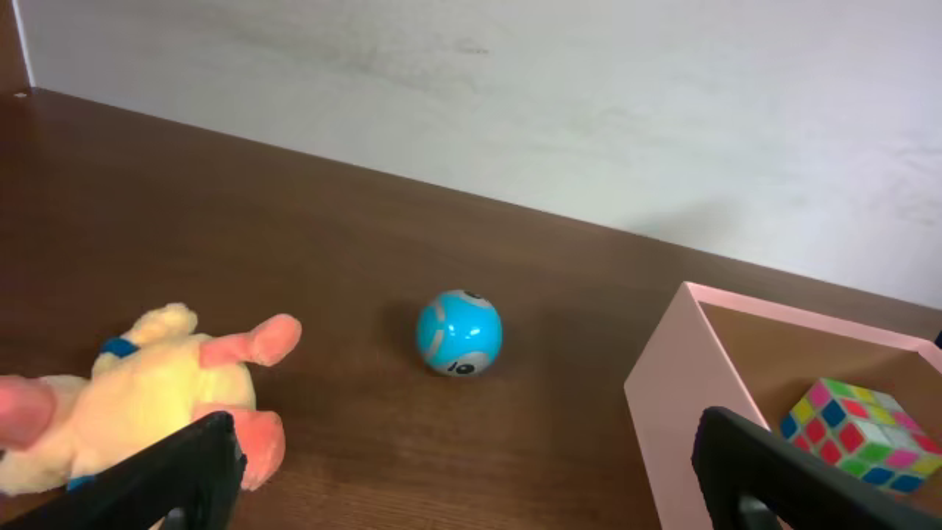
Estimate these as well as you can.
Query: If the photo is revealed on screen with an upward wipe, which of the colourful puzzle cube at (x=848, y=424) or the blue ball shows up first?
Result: the colourful puzzle cube
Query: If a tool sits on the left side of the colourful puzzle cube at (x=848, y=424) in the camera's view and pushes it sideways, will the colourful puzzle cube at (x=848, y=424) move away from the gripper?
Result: yes
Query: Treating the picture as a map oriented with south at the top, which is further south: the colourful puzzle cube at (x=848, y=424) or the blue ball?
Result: the blue ball
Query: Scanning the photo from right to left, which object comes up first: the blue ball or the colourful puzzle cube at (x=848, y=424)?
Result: the colourful puzzle cube
